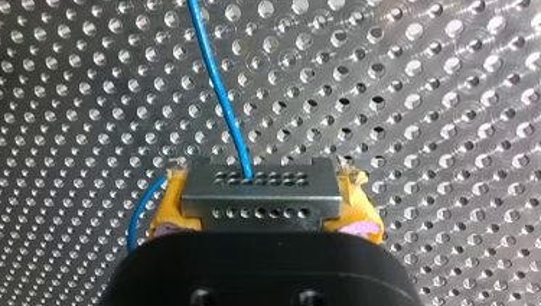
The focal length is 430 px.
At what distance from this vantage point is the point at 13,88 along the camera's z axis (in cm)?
32.5

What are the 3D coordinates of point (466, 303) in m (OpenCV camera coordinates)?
(0.144, 0.110, 0.318)

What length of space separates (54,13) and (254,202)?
244 millimetres

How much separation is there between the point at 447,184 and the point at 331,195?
0.185m

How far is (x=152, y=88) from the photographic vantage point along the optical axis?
0.294 metres

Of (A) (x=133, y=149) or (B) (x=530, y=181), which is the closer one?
(B) (x=530, y=181)

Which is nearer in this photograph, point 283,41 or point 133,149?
point 283,41

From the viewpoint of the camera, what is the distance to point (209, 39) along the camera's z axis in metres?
0.266

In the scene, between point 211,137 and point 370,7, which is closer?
point 370,7

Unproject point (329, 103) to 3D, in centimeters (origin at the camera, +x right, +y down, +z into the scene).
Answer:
(3.6, -3.0, 26.6)

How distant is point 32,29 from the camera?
298 mm

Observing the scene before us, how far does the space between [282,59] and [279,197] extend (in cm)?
16.0

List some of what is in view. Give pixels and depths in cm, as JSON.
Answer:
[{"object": "connector", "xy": [258, 189], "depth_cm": 11.9}]

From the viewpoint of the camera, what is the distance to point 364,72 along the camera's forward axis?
9.96 inches

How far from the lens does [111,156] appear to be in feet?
1.085

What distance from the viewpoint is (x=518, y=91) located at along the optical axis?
23.8 centimetres

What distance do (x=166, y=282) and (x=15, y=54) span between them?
30.5cm

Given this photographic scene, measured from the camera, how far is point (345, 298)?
7.4 centimetres
